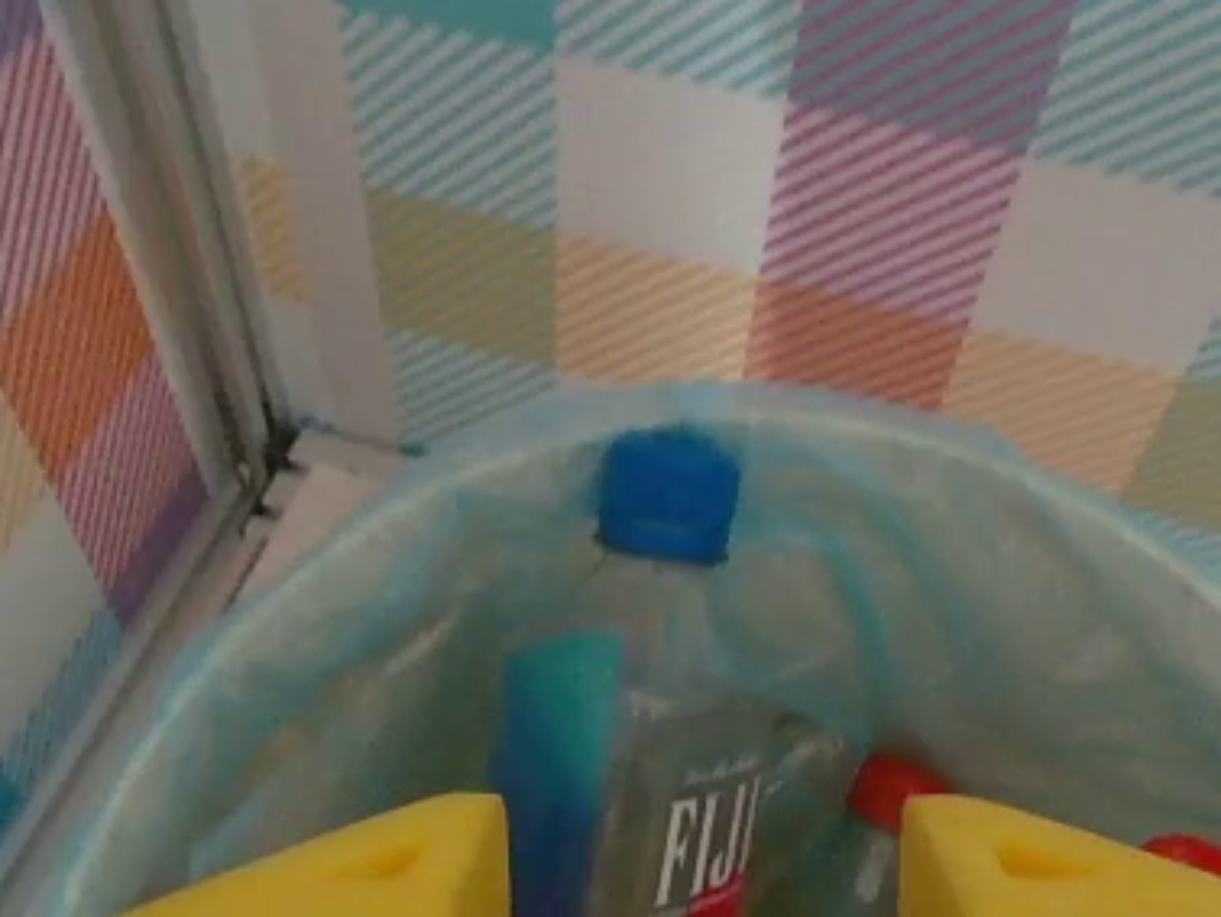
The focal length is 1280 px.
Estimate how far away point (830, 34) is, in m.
0.437
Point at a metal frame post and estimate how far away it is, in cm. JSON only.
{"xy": [102, 92], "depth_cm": 49.4}
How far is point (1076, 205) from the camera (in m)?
0.463
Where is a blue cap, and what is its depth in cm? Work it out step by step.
Pixel: (662, 497)
Edge pixels: (596, 484), (737, 501)
Span in pixels = √((737 − 596)² + (501 − 484)²) = 142 px
True span ≈ 3.2 cm
Distance = focal length × true span / span in pixels = 1280 × 3.2 / 142 = 28.8 cm
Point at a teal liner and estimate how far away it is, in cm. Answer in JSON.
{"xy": [749, 419], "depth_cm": 29.5}
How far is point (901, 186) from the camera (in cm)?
47.7
